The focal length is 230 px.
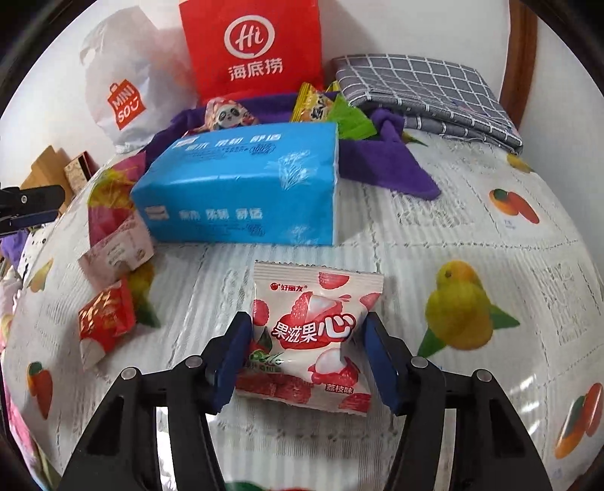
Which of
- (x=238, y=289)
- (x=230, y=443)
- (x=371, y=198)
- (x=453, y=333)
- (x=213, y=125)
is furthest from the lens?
(x=213, y=125)

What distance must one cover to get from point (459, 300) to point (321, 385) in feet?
0.331

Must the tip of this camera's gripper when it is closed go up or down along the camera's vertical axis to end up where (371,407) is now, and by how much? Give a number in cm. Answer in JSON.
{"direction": "down", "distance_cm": 3.7}

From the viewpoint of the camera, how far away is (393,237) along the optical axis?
0.526 ft

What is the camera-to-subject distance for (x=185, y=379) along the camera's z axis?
6.2 cm

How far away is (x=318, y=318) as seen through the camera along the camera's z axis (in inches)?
4.08

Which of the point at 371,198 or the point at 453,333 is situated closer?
the point at 453,333

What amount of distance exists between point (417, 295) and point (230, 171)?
135 millimetres

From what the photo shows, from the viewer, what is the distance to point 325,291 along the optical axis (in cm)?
10.9

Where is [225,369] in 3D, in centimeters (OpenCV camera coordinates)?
(-3.0, 4.1, 7.5)

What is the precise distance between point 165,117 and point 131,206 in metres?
0.286

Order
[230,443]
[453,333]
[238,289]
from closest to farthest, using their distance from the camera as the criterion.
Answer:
[230,443], [453,333], [238,289]

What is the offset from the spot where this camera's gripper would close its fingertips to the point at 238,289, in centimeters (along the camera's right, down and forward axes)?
(-4.4, -1.6, 1.4)

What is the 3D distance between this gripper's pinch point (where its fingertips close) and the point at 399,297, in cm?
5.6

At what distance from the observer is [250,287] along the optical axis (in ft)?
0.470

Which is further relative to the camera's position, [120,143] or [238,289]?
[120,143]

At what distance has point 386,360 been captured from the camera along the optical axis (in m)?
0.076

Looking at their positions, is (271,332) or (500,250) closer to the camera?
(271,332)

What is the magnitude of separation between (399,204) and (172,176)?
0.577ft

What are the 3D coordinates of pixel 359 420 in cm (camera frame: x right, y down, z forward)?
(2.6, 7.9, 9.0)

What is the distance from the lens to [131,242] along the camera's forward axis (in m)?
0.147

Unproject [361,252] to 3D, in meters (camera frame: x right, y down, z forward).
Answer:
(0.037, -0.003, 0.154)

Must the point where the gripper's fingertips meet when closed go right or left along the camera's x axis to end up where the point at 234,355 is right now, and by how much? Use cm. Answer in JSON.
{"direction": "left", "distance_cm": 3.0}

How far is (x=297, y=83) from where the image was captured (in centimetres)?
31.1

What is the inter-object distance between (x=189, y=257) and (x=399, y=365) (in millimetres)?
157

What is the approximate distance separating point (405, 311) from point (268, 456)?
0.110m

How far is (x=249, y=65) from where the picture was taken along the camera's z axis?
283 millimetres
